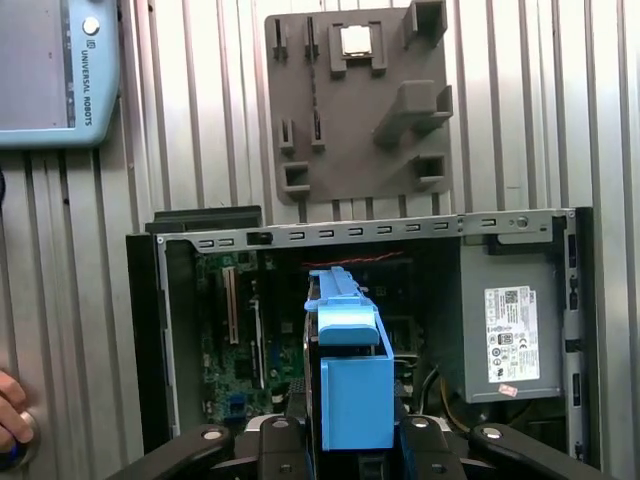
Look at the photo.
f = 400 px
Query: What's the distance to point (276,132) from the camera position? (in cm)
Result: 46.2
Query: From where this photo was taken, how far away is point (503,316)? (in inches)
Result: 12.6
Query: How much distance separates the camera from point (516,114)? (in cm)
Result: 47.6
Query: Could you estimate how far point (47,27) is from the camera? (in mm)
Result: 427
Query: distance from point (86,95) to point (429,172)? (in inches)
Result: 15.1
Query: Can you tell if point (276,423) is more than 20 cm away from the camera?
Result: nope
